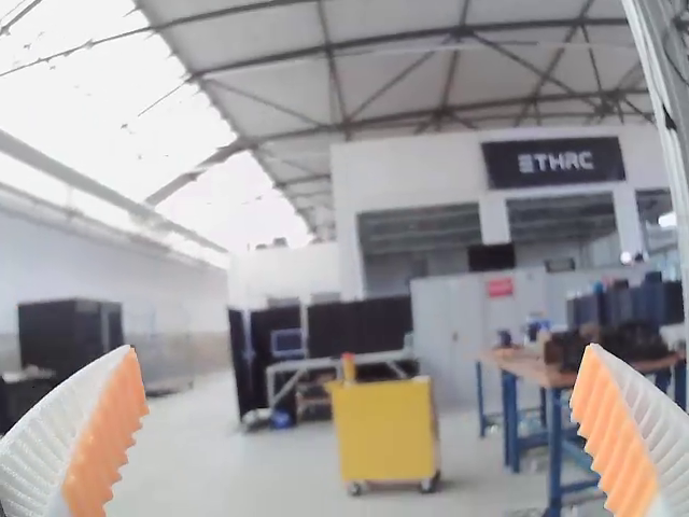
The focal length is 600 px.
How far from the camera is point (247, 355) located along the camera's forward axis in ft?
17.87

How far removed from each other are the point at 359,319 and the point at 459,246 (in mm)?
1258

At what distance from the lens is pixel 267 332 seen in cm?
550.4

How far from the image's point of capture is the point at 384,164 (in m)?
5.48

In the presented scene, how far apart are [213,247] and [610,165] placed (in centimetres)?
442.8

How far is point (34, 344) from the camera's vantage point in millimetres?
3539

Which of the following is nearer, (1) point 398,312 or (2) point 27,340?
(2) point 27,340

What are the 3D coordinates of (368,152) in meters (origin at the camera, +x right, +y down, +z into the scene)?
(0.153, -1.121, 5.518)

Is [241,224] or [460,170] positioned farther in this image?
[241,224]

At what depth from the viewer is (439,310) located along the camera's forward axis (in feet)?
16.89

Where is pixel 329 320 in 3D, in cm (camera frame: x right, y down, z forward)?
(-19.7, 42.9, 521.1)

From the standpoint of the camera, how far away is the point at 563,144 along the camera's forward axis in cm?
520.6

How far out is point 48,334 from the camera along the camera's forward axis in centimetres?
357.6

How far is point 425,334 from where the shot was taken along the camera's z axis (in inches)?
202.21

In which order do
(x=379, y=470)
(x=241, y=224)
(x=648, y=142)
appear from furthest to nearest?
(x=241, y=224)
(x=648, y=142)
(x=379, y=470)

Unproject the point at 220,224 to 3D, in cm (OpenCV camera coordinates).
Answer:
(-150.5, -53.4, 662.5)

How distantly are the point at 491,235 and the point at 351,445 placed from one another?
2.76m

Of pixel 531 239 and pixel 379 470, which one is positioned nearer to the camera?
pixel 379 470

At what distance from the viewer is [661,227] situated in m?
4.95

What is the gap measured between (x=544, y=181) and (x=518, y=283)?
3.259 ft

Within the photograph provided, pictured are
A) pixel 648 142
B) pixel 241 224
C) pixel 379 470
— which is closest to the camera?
pixel 379 470

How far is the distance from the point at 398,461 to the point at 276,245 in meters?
3.80

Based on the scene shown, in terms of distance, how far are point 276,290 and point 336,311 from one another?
1.36m
